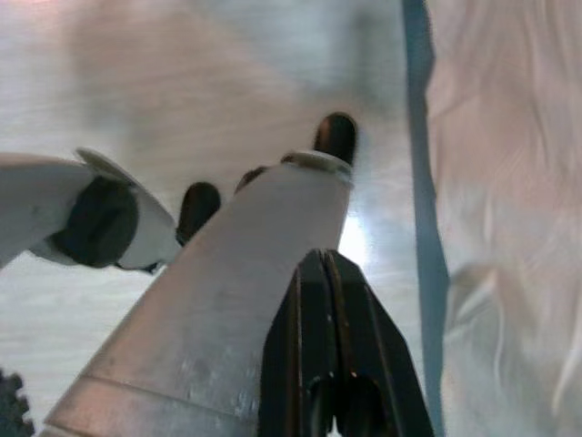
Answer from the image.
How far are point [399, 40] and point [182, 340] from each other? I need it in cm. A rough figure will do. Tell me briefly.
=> Estimated: 58 centimeters.
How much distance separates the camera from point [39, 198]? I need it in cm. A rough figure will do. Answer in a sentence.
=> Point [39, 198] sits about 28 centimeters away.
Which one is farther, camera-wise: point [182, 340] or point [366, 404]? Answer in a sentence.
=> I'd go with point [182, 340].
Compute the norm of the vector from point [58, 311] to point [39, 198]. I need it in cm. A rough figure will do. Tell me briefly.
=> Looks like 58 centimeters.
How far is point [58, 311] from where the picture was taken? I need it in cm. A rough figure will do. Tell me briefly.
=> Close to 74 centimeters.
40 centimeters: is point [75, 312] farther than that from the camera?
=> Yes.
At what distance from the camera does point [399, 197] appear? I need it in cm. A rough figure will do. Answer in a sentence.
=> It's roughly 59 centimeters from the lens.
